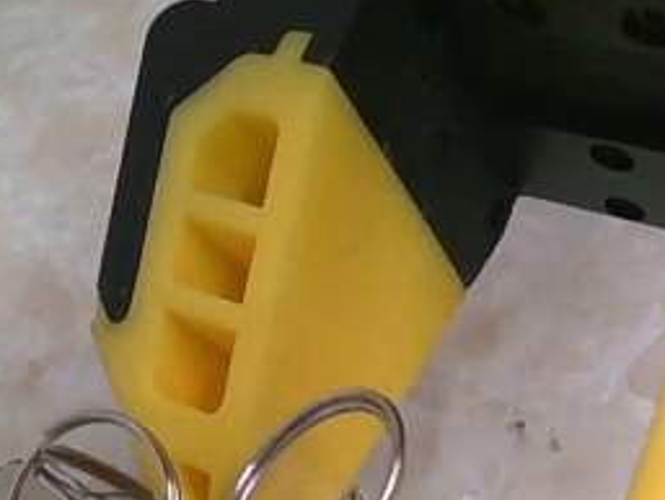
**Question:** Which would the camera see as farther away: the spot at column 91, row 133 or the spot at column 371, row 278?
**Answer:** That's the spot at column 91, row 133.

**Question:** How far is the spot at column 599, row 68 from me, looking through this camera? (Unit: cm)
**Answer:** It's 13.0 centimeters away.

**Question:** What's the camera depth reading for the spot at column 410, row 234? (Unit: cm)
**Answer:** 13.9 centimeters.

**Question:** What's the depth of the spot at column 635, row 76 in this frame? (Unit: cm)
**Answer:** Somewhere near 12.8 centimeters.

